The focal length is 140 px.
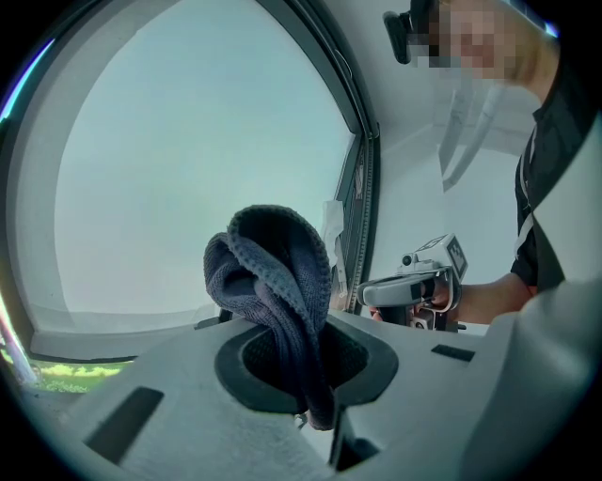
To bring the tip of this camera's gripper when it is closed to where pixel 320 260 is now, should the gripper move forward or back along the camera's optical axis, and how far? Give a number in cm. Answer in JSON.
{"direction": "back", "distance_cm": 3.2}

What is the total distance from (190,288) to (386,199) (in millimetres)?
673

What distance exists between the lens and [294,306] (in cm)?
6.6

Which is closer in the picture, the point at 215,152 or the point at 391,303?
the point at 391,303

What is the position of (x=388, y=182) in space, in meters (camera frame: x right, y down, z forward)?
(0.359, -0.231, 0.511)

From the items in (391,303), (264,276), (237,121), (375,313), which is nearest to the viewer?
(264,276)

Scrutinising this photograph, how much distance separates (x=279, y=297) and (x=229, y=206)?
0.801 feet

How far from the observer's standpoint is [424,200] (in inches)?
16.36

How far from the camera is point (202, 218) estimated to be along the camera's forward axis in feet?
0.716

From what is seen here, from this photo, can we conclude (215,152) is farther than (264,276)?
Yes

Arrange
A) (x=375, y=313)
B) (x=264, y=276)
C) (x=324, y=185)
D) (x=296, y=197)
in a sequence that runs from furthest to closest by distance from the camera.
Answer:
(x=324, y=185)
(x=296, y=197)
(x=375, y=313)
(x=264, y=276)

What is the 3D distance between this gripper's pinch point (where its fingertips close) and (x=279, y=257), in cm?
5.5

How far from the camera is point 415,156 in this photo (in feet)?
1.442

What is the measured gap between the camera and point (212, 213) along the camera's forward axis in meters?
0.230

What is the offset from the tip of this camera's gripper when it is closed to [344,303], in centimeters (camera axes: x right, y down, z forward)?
(16.0, 20.0, 39.7)

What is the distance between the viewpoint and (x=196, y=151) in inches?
6.98

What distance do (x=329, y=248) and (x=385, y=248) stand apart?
0.709 ft

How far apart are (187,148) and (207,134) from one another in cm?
4.2

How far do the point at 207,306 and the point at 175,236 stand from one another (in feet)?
0.528

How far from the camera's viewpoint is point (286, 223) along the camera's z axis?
0.078m

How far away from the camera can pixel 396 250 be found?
18.45 inches

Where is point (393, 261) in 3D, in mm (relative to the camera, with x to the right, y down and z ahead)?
(344, 87, 471)

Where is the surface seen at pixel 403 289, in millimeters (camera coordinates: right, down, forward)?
(114, 57, 133)

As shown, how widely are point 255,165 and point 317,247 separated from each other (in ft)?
0.887

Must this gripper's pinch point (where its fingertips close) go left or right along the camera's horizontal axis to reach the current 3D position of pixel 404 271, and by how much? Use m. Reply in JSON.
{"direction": "right", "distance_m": 0.173}

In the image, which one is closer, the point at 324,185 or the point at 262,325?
the point at 262,325

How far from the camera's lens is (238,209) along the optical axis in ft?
0.885
